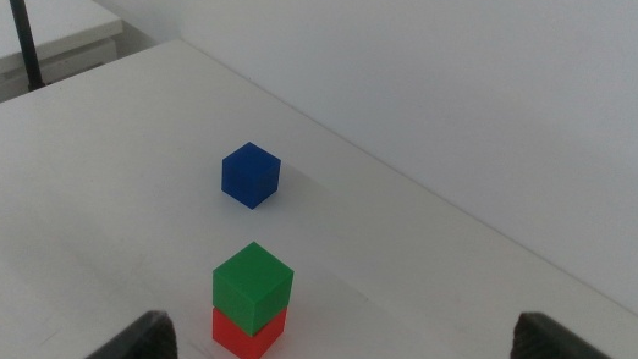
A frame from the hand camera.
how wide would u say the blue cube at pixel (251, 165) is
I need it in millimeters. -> 74 mm
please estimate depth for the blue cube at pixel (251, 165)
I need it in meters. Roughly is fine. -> 0.64 m
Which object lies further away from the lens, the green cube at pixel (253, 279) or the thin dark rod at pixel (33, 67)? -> the thin dark rod
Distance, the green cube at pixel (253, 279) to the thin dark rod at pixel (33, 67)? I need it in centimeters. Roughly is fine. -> 53 cm
